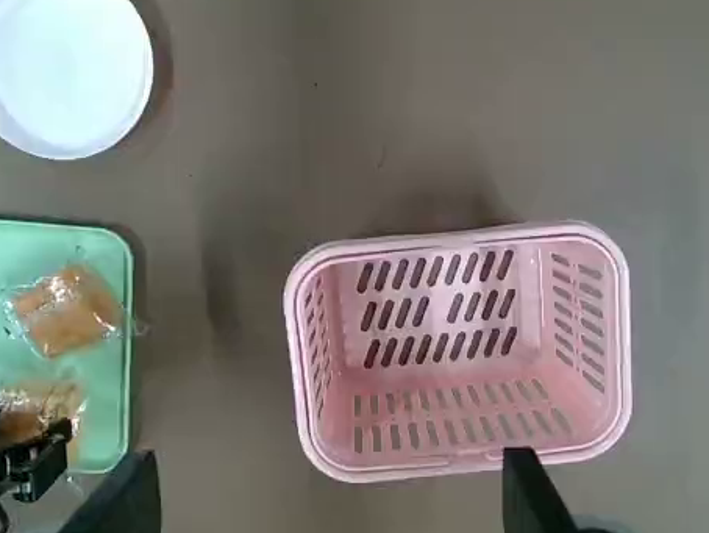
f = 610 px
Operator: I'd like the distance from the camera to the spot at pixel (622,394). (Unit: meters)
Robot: I'd say 0.50 meters.
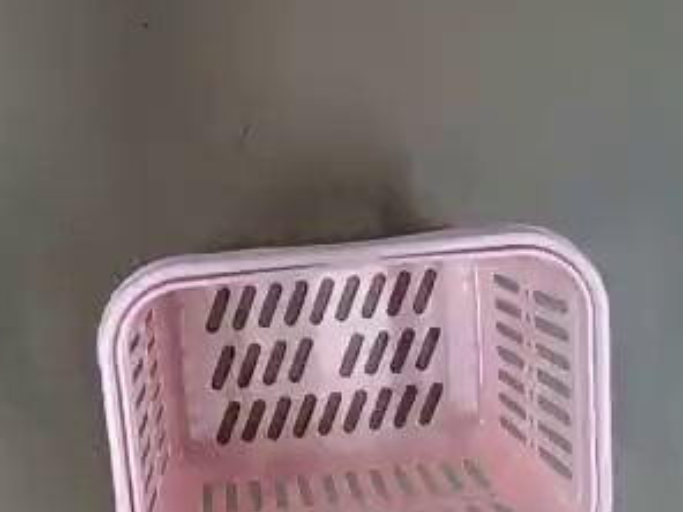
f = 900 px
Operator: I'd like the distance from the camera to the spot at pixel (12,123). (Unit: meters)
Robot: I'd say 0.58 meters.
